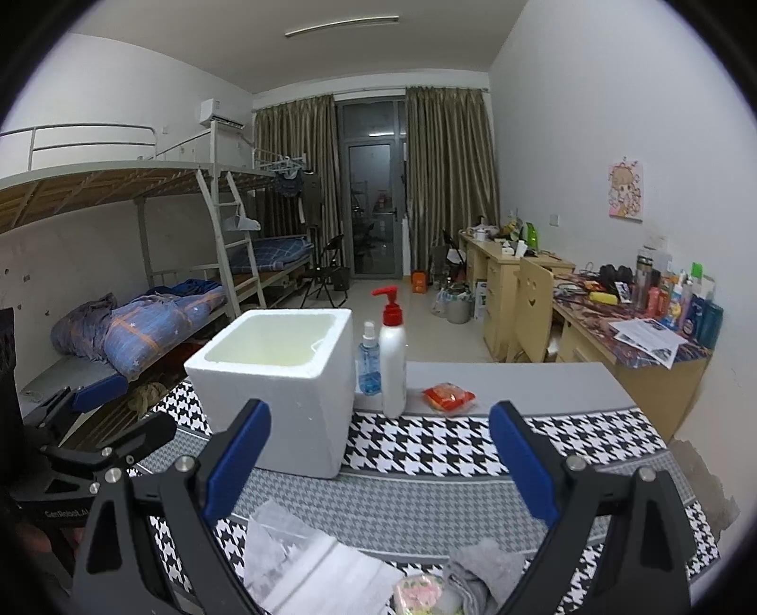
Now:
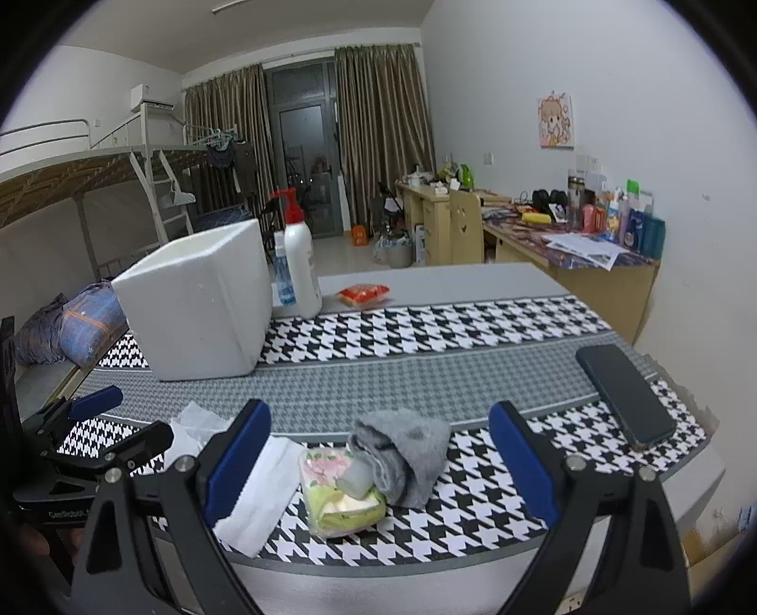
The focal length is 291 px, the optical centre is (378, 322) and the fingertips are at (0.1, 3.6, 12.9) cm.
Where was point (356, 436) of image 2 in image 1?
[452, 574]
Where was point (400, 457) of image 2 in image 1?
[486, 590]
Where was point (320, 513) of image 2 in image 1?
out of view
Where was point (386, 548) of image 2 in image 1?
out of view
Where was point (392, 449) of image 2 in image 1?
[479, 582]
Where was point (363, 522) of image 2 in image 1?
out of view
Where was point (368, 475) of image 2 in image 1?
[458, 604]
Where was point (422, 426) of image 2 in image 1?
[505, 564]
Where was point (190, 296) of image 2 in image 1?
[283, 408]
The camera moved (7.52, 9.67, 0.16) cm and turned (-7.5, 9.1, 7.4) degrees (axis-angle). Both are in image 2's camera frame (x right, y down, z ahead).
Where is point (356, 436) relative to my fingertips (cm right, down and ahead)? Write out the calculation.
Same point in image 1: (452, 574)
Lens distortion: too large to triangulate
Depth ≈ 20.5 cm
Right of the camera ≈ -1.7 cm
Down from the camera ≈ 8.5 cm
Offset = (right, down, depth) - fingertips = (-1.7, 8.5, 20.5) - (0.1, 3.6, 12.9) = (-1.8, 4.9, 7.6) cm
Would the fingertips close on that exact spot? no
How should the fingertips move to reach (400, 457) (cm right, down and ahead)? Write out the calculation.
Same point in image 1: (486, 590)
Lens distortion: too large to triangulate
Depth ≈ 19.4 cm
Right of the camera ≈ 1.5 cm
Down from the camera ≈ 9.7 cm
Offset = (right, down, depth) - fingertips = (1.5, 9.7, 19.4) - (0.1, 3.6, 12.9) = (1.4, 6.1, 6.5) cm
Would the fingertips close on that exact spot? no
